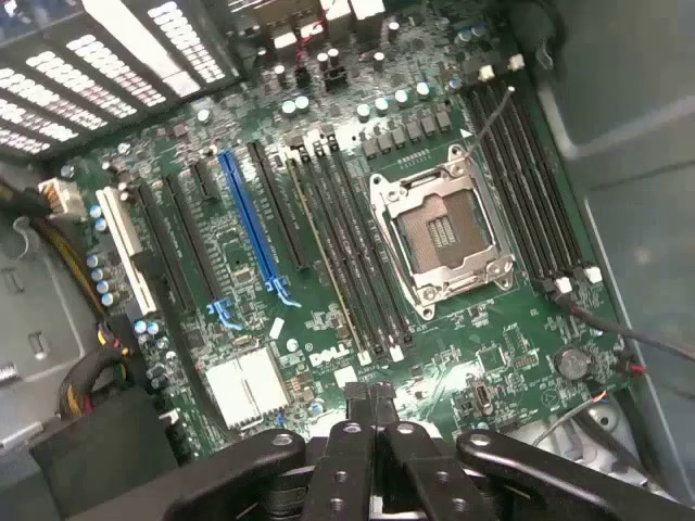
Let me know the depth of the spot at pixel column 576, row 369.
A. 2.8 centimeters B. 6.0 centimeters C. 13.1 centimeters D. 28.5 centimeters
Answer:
D. 28.5 centimeters
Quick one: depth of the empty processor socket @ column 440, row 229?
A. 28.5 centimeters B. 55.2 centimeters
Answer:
A. 28.5 centimeters
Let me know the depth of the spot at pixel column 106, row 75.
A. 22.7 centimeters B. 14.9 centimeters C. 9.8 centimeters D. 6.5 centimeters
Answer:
A. 22.7 centimeters
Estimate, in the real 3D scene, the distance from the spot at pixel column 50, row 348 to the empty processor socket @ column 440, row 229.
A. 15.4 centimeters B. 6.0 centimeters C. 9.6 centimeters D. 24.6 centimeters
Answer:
D. 24.6 centimeters
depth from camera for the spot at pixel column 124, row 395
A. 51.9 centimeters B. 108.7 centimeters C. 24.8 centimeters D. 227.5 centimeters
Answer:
C. 24.8 centimeters
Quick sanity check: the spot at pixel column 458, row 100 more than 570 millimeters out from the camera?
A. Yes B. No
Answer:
B. No
